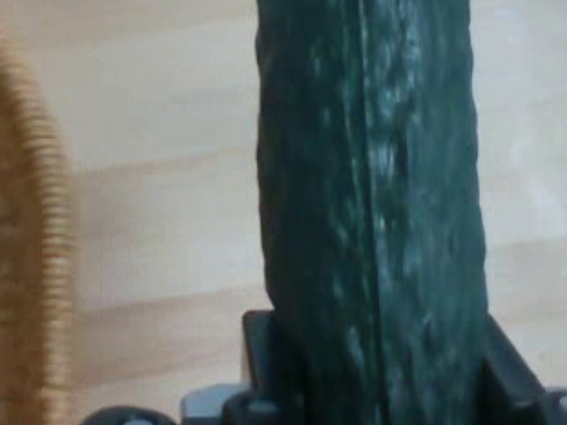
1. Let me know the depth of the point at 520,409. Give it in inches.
5.7 inches
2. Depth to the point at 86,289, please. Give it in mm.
359 millimeters
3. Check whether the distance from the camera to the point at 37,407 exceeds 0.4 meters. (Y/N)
N
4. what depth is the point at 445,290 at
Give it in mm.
152 millimeters
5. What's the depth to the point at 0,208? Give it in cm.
33.2 centimeters
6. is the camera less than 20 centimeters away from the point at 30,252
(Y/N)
N
